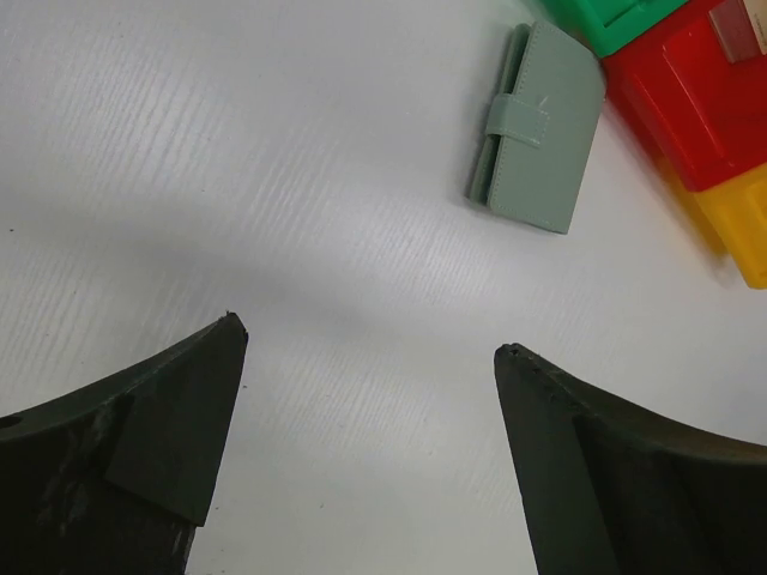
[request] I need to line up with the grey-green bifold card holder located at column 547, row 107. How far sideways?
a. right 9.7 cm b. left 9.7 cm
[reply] a.
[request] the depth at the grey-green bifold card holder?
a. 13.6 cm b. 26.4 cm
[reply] b.
